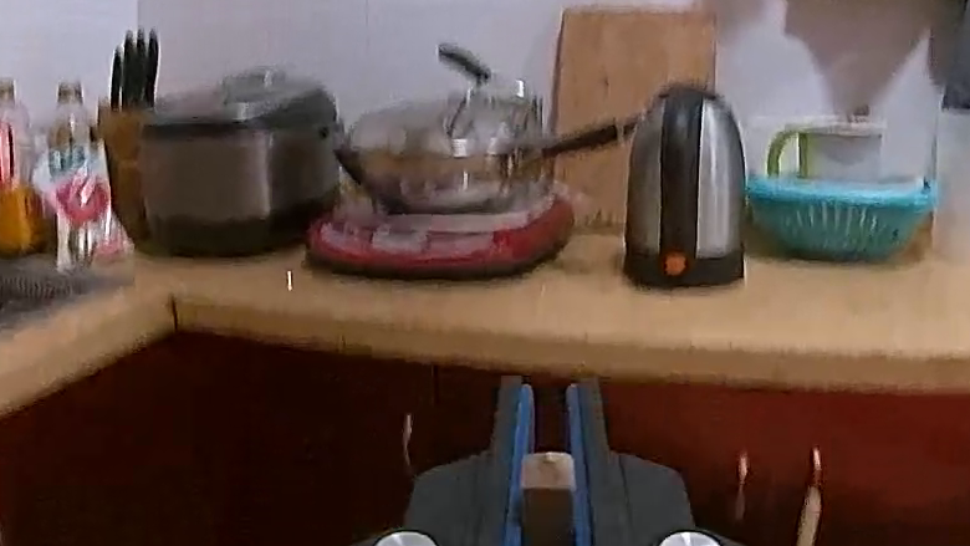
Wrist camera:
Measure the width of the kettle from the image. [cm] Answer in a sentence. The true width of the kettle is 13.5 centimetres.
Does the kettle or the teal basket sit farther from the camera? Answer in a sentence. As for the kettle and the teal basket, the farther away is the teal basket.
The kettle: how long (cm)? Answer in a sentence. The length of the kettle is about 22.8 centimetres.
